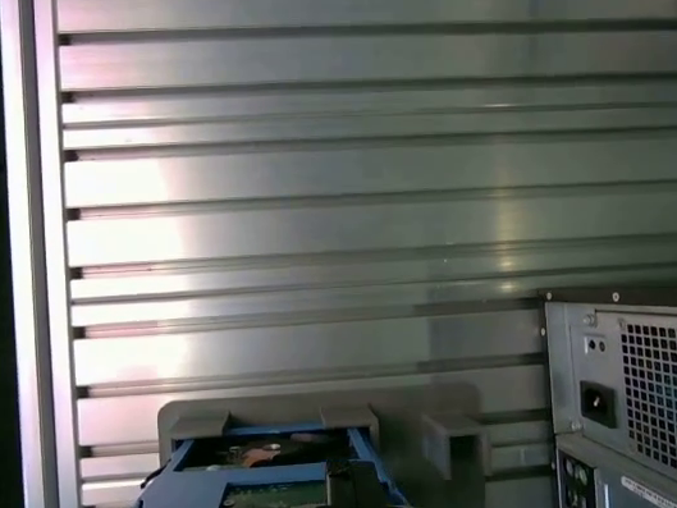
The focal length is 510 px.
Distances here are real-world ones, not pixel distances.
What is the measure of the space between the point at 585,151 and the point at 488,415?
20.3cm

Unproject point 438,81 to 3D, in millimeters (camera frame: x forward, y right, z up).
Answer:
(368, 71, 122)

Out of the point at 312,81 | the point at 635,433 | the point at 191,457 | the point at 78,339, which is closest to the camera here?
the point at 191,457

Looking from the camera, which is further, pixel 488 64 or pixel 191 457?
pixel 488 64

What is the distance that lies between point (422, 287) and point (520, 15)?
8.22 inches

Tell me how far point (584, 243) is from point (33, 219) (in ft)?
1.26

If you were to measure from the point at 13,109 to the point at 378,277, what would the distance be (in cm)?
27.1

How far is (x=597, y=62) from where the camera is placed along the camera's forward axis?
0.38 m

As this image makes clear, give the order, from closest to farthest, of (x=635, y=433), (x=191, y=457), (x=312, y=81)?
(x=191, y=457)
(x=635, y=433)
(x=312, y=81)

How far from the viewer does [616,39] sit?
15.11 inches

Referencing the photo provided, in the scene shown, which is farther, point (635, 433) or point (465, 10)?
point (465, 10)

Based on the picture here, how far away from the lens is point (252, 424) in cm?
33.1

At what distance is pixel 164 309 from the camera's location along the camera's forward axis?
33.7cm

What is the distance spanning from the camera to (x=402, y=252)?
356 mm

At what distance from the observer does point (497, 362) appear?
1.171 feet

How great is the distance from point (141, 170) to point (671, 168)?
0.38 m

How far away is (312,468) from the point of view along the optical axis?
23.0cm

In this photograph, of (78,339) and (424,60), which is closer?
(78,339)

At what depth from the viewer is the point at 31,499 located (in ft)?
1.04

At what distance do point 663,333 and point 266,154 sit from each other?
0.26m

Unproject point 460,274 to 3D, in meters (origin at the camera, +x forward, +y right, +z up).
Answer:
(0.359, 0.085, -0.015)

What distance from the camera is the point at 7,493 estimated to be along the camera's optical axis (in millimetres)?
1052

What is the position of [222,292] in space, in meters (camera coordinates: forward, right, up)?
(0.341, -0.079, -0.026)
